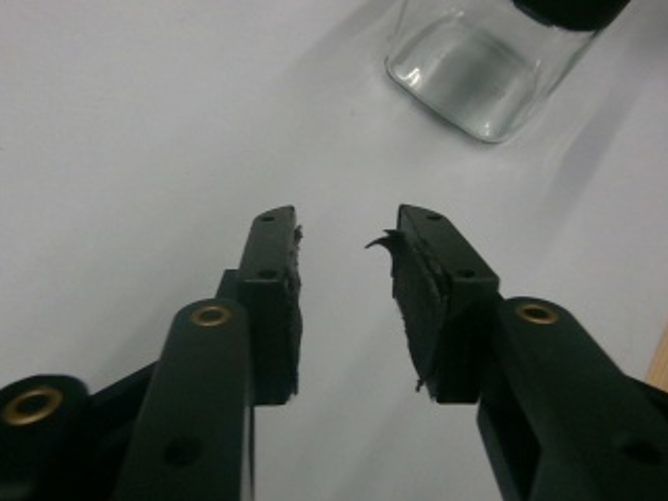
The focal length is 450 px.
the depth at the surface at (493, 324)?
Answer: Around 7.6cm.
what is distance of the surface at (493, 209) to the camera
Answer: The depth is 20.7cm.
Please tell me the depth of the surface at (376, 391) as seen from the camera.
Answer: Somewhere near 16.6cm.
Is the surface at (78, 209) less than 10cm from the camera? Answer yes or no.
Answer: no
What distance is the surface at (633, 278) from the camera at?
Answer: Its depth is about 20.5cm.
